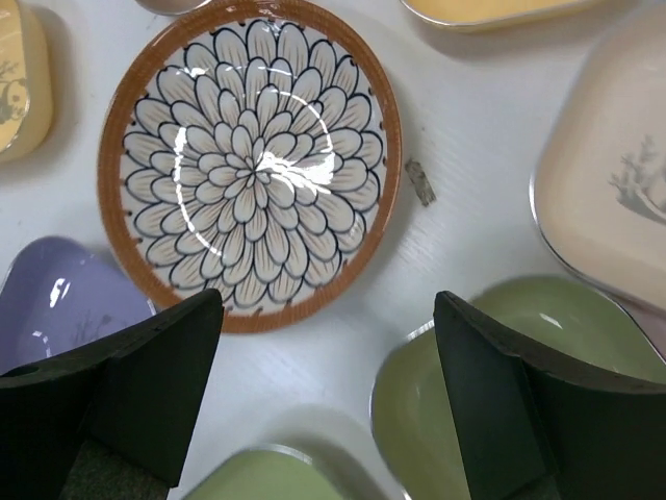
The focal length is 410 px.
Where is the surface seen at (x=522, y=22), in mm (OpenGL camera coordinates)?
(101, 126, -226)

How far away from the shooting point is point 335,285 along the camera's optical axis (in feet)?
0.76

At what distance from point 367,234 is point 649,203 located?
152 mm

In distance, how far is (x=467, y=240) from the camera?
241 mm

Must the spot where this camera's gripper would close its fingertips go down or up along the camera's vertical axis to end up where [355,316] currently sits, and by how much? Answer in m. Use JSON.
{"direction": "down", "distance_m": 0.024}

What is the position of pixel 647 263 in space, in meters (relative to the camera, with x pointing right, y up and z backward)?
(0.163, -0.009, -0.215)

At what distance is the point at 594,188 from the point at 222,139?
0.775 feet

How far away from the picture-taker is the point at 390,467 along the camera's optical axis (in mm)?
234

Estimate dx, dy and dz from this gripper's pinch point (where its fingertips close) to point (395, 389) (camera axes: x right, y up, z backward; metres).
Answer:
(0.038, -0.065, -0.093)

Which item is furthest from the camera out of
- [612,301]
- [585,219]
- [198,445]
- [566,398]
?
[198,445]

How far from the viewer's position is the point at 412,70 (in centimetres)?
25.2

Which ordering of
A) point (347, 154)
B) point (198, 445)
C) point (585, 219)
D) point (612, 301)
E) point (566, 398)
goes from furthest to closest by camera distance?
point (198, 445)
point (347, 154)
point (585, 219)
point (612, 301)
point (566, 398)

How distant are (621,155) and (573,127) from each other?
0.095ft

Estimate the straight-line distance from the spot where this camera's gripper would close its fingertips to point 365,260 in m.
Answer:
0.08

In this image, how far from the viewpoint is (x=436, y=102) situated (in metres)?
0.25

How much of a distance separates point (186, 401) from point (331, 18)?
0.701ft

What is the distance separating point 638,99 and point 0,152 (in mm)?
420

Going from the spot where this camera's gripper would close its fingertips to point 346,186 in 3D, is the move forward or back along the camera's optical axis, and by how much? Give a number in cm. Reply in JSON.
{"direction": "forward", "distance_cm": 10.5}

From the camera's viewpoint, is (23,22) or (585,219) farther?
(23,22)

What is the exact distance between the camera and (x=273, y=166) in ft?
0.90

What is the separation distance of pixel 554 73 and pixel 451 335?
0.615 feet

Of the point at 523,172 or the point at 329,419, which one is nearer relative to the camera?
the point at 523,172

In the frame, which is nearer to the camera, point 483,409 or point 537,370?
point 537,370

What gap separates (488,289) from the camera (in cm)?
23.2

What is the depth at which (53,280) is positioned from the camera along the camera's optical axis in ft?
1.03

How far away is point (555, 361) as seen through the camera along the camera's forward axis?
82 mm

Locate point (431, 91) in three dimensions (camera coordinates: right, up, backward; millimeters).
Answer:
(54, 95, -249)
